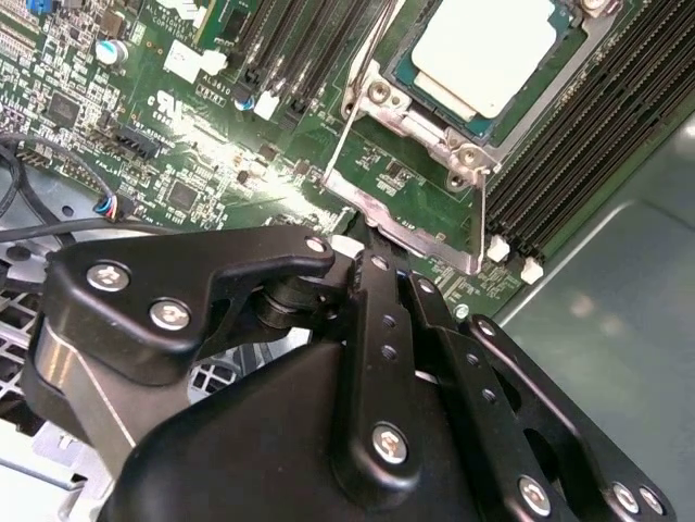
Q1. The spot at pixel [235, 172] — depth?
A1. Depth: 7.6 inches.

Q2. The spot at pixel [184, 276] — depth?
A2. Depth: 3.1 inches.

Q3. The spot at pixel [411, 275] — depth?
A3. Depth: 5.1 inches.

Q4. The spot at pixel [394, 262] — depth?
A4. Depth: 5.1 inches.

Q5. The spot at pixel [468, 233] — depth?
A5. Depth: 8.0 inches.

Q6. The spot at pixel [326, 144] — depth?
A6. Depth: 7.3 inches.

